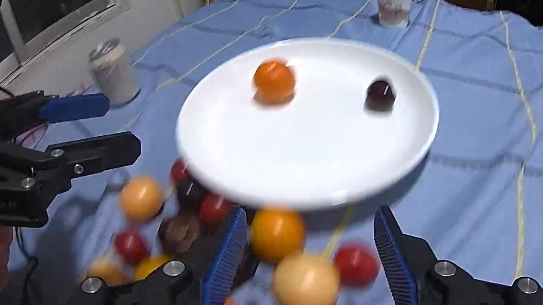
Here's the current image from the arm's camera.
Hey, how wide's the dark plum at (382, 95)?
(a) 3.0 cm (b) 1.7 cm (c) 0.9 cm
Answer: a
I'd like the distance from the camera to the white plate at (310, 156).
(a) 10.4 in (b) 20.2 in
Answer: a
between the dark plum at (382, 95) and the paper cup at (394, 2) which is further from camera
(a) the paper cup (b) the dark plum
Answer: a
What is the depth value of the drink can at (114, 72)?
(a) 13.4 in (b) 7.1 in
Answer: a
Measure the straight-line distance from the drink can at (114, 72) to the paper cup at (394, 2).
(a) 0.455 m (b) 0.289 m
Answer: a
